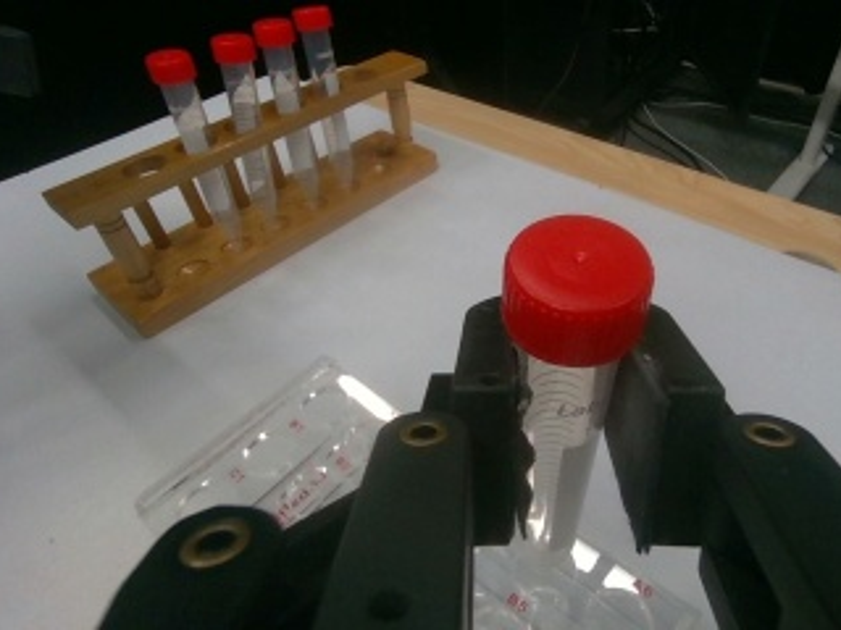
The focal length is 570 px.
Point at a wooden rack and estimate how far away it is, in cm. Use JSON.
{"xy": [169, 274], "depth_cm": 34.7}
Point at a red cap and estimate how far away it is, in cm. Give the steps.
Location: (579, 269)
Edge pixels: (578, 216), (578, 366)
Span in pixels = 366 - 216 = 150 px
Physical span ≈ 1.9 cm
Distance = focal length * physical span / span in pixels = 570 * 1.9 / 150 = 7.2 cm
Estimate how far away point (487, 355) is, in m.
0.073
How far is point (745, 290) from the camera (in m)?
0.347
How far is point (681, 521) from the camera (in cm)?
7.5
